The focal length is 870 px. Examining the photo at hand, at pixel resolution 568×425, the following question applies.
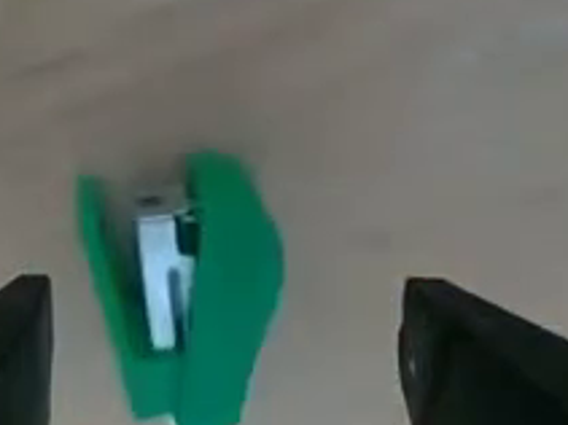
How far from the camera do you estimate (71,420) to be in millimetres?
145

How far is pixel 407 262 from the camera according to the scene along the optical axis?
0.146 m

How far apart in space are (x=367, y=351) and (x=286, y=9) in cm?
6.1

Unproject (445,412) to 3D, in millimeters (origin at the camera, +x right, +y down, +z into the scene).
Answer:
(16, 21, 97)

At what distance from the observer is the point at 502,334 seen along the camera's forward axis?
0.302ft

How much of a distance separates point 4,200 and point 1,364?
0.166ft

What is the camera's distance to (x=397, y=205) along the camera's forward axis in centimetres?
14.1

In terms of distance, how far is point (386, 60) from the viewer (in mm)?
129

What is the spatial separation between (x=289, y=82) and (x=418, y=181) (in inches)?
1.08

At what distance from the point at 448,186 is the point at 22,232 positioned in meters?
0.066

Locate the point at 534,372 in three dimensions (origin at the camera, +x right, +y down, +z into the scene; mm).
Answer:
(22, 14, 83)

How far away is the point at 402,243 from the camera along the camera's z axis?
144 millimetres

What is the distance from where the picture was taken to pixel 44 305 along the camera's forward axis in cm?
9.6

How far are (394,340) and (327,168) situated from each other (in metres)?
0.035

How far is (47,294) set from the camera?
100mm

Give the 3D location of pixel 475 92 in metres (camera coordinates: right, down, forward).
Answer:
(0.028, -0.018, 0.135)

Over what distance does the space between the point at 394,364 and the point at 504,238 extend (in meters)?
0.028

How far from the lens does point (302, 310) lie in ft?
0.478
